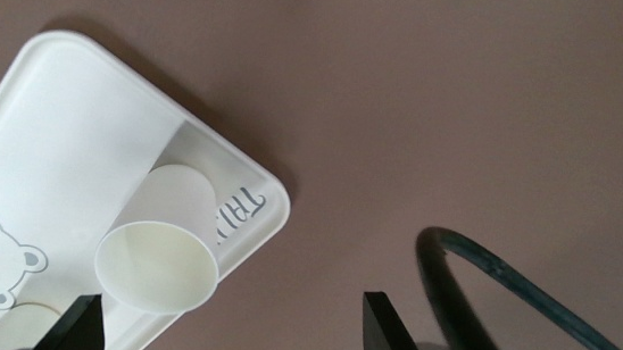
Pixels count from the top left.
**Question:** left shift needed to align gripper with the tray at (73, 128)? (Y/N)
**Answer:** Y

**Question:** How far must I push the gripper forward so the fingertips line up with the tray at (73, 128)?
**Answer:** roughly 15.6 centimeters

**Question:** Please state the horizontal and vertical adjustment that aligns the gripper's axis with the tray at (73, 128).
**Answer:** left by 12.2 centimeters and up by 5.0 centimeters

